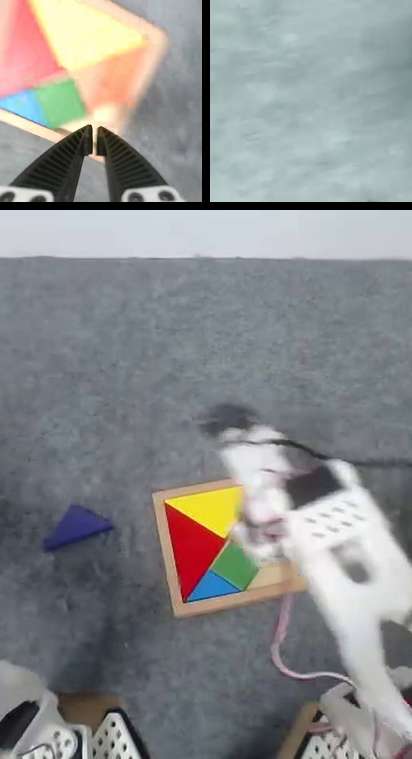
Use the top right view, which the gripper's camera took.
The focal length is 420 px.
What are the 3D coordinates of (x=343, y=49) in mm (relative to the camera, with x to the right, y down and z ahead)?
(15, -24, 206)

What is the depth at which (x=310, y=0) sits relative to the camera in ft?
0.675

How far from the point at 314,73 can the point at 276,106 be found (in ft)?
0.084

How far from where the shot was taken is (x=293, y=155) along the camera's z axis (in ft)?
0.705

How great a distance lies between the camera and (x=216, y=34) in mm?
218

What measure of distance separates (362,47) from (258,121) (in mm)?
64

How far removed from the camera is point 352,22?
8.02 inches

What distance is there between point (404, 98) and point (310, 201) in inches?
2.72

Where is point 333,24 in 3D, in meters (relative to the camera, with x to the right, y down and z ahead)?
(0.011, -0.036, 0.205)

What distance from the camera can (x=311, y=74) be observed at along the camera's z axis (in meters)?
0.210

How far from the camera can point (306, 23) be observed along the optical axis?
0.681 feet

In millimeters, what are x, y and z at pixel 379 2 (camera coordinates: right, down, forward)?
(31, -45, 201)

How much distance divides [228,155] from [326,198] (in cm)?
5.7

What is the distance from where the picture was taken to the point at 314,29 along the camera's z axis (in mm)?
207

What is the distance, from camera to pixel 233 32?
0.216 m

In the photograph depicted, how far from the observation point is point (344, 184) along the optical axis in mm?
211

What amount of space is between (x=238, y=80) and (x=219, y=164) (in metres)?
0.046

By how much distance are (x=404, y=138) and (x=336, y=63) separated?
1.91 inches
